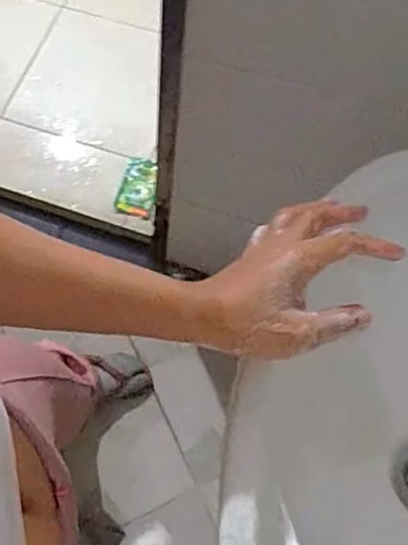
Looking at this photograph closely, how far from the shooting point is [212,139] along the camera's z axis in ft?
2.873

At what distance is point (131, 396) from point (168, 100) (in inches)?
26.86

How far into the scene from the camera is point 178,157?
902 millimetres

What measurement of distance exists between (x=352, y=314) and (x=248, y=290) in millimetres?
71

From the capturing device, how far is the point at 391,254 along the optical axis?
0.419 metres

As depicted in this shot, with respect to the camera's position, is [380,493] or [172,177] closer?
[380,493]

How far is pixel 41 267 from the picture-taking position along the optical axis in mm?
350

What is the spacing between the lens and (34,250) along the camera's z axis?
347 mm

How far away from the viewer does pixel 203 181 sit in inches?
37.55

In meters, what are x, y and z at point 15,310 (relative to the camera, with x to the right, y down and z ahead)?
(-0.115, 0.022, 0.356)

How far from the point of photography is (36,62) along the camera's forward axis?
5.153 ft

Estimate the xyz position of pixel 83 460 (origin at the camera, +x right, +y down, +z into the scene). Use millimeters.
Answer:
(-256, 385, 1288)

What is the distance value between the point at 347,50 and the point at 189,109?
0.751 ft

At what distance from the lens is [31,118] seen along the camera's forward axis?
1463mm

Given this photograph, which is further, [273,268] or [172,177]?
[172,177]

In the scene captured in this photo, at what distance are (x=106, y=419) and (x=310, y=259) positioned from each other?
3.247ft

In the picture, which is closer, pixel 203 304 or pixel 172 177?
pixel 203 304

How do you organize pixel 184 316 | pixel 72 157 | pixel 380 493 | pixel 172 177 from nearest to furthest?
pixel 184 316 → pixel 380 493 → pixel 172 177 → pixel 72 157

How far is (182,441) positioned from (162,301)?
0.943m

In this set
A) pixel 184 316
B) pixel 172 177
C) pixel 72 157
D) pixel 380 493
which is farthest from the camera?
pixel 72 157

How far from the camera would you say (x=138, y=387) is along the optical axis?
1.281 meters

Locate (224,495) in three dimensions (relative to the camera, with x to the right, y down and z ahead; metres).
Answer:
(0.010, 0.135, 0.393)

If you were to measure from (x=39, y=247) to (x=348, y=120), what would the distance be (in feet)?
1.813
